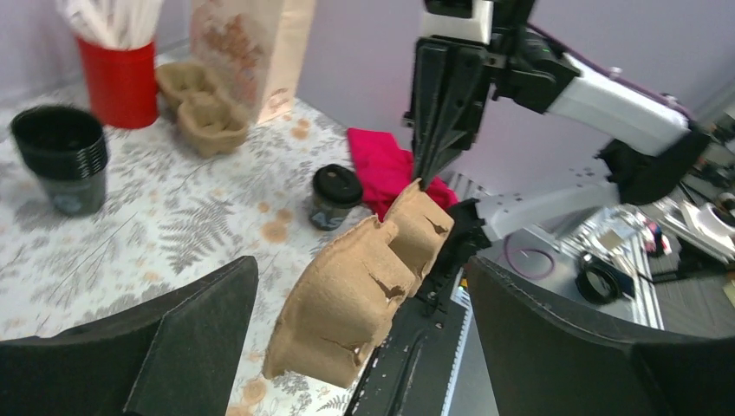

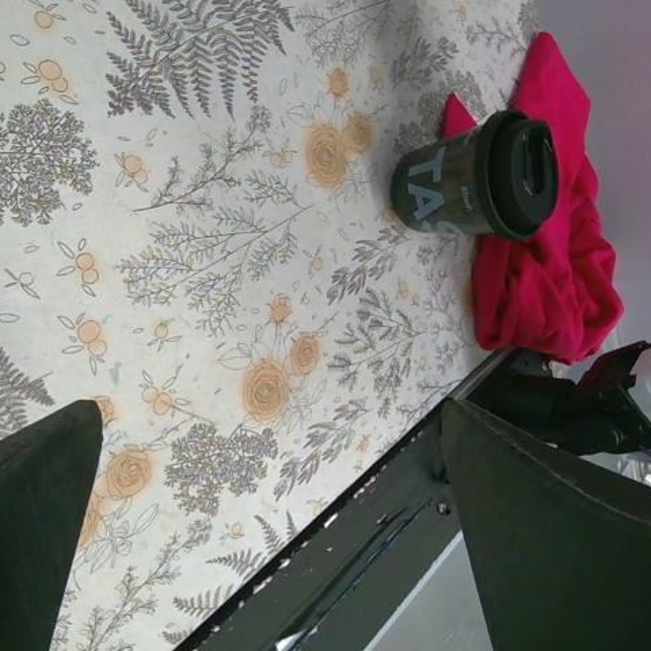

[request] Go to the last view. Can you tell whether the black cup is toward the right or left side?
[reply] right
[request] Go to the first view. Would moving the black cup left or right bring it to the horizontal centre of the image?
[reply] right
